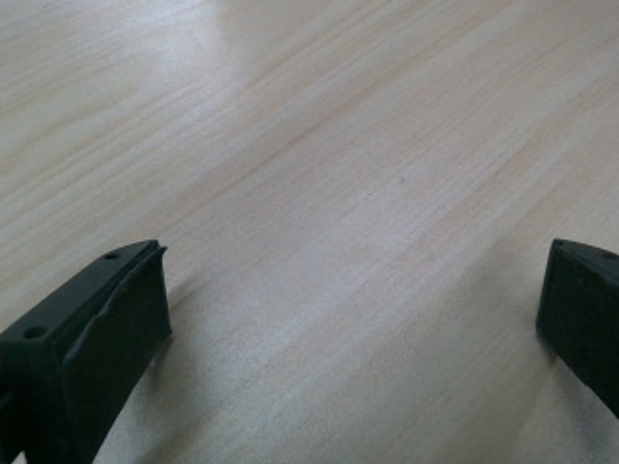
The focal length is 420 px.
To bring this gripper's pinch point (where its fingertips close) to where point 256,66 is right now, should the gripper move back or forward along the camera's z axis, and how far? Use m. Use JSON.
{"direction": "forward", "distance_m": 0.028}

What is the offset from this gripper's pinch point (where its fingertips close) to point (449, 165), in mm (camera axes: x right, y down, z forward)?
(31, -27, 9)

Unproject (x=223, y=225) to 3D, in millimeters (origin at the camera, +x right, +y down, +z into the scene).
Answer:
(-23, -2, 114)

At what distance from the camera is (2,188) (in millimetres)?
119

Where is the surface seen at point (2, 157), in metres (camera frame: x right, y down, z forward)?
(-0.091, -0.022, 0.124)

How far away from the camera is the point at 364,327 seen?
101 mm

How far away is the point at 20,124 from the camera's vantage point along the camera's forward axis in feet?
0.43

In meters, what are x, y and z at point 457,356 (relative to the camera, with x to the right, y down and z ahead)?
(0.035, 0.029, 0.098)

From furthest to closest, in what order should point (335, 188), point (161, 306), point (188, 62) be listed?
point (188, 62) → point (335, 188) → point (161, 306)

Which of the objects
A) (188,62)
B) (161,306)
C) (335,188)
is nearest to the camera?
(161,306)

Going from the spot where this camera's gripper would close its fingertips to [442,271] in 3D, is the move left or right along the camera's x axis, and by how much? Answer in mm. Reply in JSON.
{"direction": "right", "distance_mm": 24}

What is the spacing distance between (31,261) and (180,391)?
0.175 ft

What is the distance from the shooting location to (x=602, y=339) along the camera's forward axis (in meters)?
0.07

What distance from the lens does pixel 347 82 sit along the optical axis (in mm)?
138

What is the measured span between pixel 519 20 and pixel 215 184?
4.99 inches

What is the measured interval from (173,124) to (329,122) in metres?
0.05

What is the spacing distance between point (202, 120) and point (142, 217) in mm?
37

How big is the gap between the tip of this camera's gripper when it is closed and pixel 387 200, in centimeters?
2.1

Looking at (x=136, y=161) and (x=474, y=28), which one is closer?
(x=136, y=161)

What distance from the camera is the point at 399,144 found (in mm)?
127

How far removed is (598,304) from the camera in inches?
2.81

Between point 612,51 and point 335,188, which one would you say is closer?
point 335,188

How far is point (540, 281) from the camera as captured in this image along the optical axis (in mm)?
106

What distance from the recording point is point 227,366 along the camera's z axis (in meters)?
0.10
